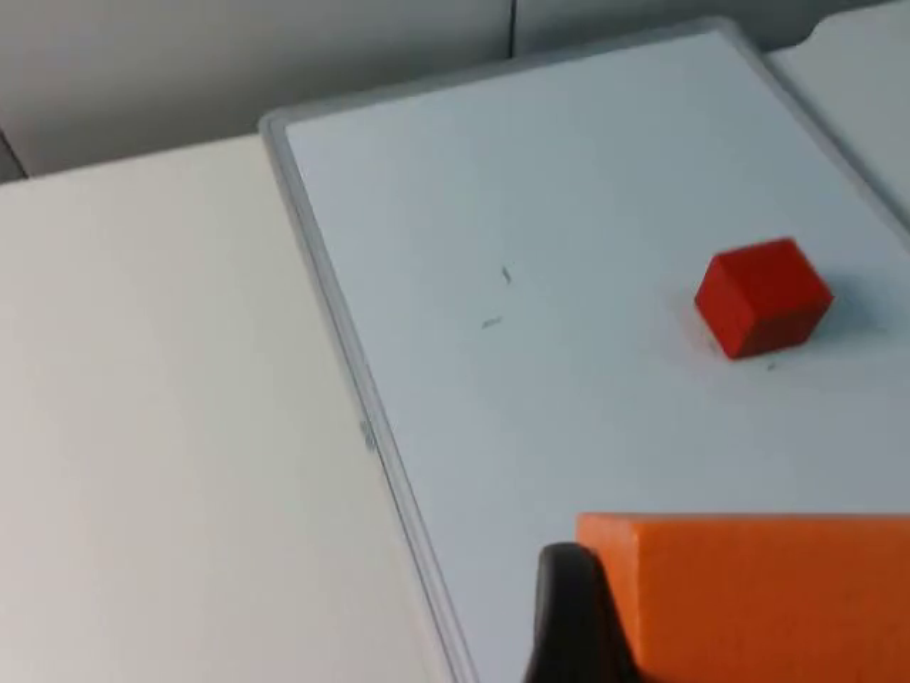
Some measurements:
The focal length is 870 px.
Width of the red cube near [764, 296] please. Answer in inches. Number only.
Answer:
3.0
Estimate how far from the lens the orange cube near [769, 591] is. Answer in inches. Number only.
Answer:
3.6
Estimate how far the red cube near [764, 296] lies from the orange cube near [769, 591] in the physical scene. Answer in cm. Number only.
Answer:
42.9
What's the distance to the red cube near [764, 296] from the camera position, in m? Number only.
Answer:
0.492
